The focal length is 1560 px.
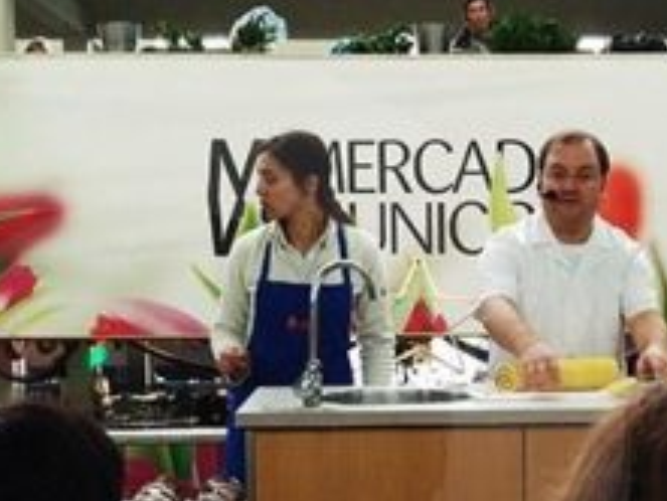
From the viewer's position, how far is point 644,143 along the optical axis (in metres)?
4.26

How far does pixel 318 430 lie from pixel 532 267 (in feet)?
2.73

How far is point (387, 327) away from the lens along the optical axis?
10.7 feet

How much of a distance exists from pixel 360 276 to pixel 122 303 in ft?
4.10

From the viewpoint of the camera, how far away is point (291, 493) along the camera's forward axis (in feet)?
8.39

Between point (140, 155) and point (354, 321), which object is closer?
point (354, 321)

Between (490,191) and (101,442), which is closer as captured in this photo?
(101,442)

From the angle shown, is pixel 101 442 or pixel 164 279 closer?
pixel 101 442

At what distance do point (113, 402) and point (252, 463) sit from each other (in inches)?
77.1

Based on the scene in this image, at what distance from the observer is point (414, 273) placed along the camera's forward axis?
431 cm

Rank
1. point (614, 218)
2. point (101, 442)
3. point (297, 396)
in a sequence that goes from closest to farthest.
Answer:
1. point (101, 442)
2. point (297, 396)
3. point (614, 218)

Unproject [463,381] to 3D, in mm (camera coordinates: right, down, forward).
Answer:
(281, 285, 3374)

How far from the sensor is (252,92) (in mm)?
4304

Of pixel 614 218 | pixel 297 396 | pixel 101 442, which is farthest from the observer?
pixel 614 218

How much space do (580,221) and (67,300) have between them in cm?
167

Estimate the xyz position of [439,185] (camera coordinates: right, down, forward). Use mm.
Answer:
(290, -177, 4293)

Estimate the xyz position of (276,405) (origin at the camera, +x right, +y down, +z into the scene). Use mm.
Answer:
(-96, 263, 2647)

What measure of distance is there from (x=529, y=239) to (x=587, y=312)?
192 mm

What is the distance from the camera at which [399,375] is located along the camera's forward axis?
356 centimetres

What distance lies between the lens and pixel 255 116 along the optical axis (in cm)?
430

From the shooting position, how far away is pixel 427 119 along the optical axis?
4.29 m

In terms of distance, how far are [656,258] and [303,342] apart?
138 cm

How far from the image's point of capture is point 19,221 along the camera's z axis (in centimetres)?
431
